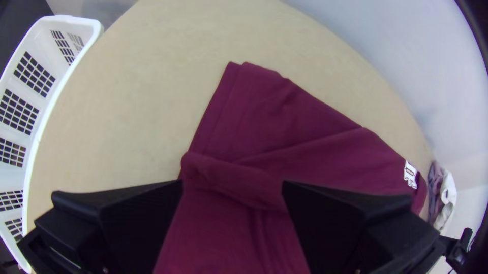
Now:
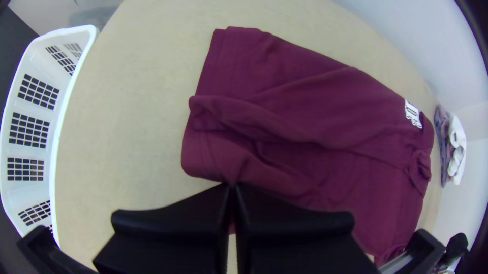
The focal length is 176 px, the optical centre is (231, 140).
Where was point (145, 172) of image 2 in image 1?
hidden
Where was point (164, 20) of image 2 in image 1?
[174, 37]
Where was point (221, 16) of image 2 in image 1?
[237, 45]
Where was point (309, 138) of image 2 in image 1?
hidden
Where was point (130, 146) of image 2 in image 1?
[112, 179]
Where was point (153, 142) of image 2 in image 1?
[138, 182]
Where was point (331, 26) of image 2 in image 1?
[349, 76]
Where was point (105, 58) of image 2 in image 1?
[101, 66]
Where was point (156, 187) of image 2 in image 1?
hidden
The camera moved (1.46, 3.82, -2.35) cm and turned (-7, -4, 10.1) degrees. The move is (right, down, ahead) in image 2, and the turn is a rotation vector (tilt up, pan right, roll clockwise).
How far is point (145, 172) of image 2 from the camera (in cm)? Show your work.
Same point in image 1: hidden, so can't triangulate
Estimated depth ≈ 19.7 cm
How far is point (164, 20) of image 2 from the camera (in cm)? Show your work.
Same point in image 1: (174, 37)
Lens distortion: too large to triangulate
Estimated depth ≈ 21.9 cm
